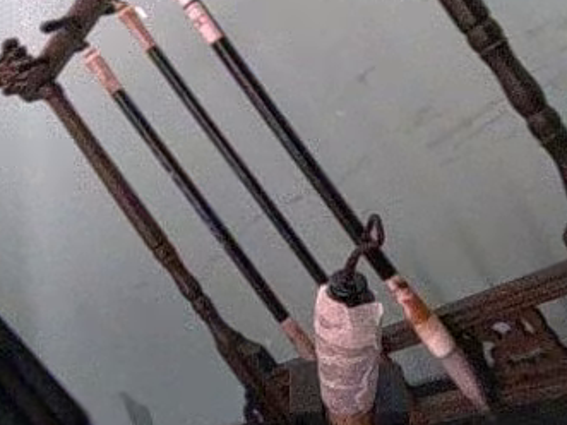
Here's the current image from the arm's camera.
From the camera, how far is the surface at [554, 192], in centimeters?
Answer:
38.8
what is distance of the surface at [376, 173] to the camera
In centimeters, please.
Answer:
45.5
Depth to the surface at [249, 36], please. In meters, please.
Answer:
0.457
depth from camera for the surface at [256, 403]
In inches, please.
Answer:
16.6
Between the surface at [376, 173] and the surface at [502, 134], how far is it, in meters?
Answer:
0.096
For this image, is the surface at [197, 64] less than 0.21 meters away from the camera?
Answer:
no
